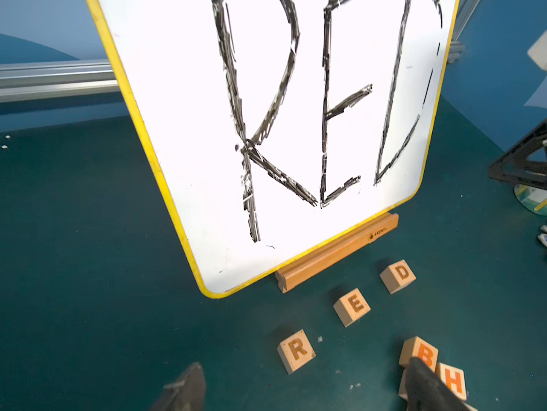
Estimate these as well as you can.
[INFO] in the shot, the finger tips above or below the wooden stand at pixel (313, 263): Below.
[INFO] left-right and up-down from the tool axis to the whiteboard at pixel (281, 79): 17 mm left; 88 mm up.
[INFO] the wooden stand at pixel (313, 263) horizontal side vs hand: Right.
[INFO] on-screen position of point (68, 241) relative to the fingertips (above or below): Above.
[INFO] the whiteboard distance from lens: 199 mm.
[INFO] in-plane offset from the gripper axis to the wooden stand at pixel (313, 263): 12 mm right; 86 mm down.
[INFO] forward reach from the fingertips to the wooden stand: 171 mm.
